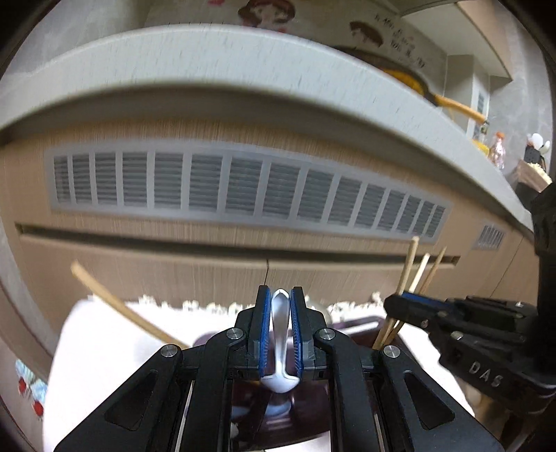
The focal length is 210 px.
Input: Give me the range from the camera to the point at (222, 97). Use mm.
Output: 155 millimetres
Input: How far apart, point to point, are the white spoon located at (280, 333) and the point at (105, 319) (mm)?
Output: 257 millimetres
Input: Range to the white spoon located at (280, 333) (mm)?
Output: 126 millimetres
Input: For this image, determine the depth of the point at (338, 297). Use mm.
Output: 316 millimetres
